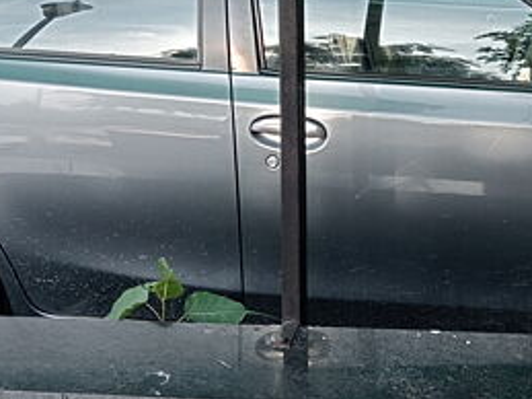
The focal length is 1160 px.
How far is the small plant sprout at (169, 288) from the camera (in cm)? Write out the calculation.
Edge pixels: (112, 303), (251, 314)
Real size ~ 38.7 cm
Apparent size = sqrt((251 - 112)**2 + (314 - 303)**2) = 139 px
Distance = focal length * real size / apparent size = 1160 * 38.7 / 139 = 323.0 cm
